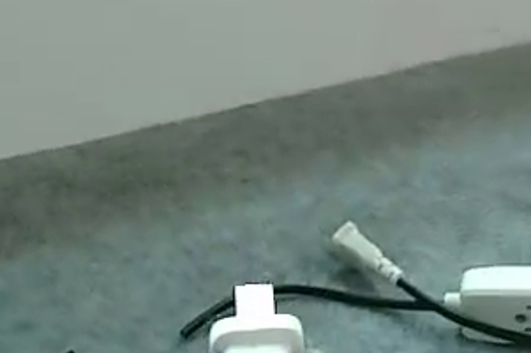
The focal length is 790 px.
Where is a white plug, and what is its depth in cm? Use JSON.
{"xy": [526, 300], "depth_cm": 33.3}
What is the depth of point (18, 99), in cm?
46.7
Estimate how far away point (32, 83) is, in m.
0.467
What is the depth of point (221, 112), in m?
0.541
